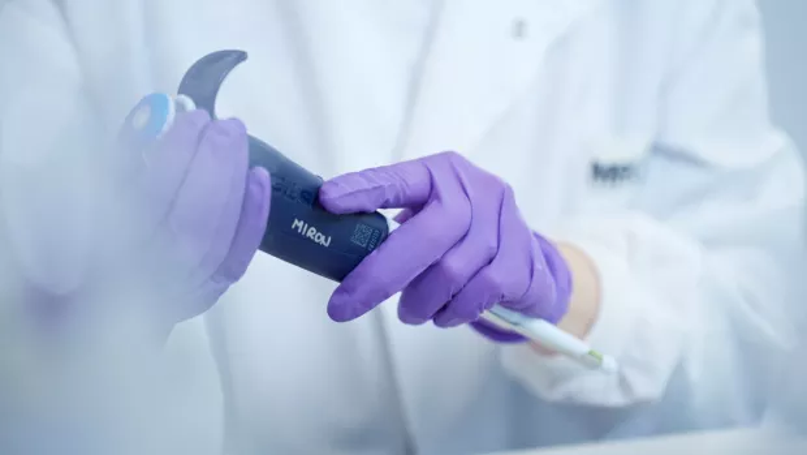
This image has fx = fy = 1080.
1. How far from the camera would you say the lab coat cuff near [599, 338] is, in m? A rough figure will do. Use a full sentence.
Along the camera's viewing axis, the lab coat cuff near [599, 338] is 0.61 meters out.
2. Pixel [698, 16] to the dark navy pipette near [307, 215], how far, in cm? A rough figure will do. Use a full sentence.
distance from pixel [698, 16] to the dark navy pipette near [307, 215] is roughly 34 centimeters
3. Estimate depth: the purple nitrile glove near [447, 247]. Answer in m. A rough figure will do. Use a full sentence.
Seen from the camera, the purple nitrile glove near [447, 247] lies at a depth of 0.49 meters.
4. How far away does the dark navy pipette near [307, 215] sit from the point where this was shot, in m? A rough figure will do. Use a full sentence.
The estimated depth of the dark navy pipette near [307, 215] from the camera is 0.44 meters.
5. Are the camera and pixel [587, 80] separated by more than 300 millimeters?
yes
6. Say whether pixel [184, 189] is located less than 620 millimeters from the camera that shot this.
yes
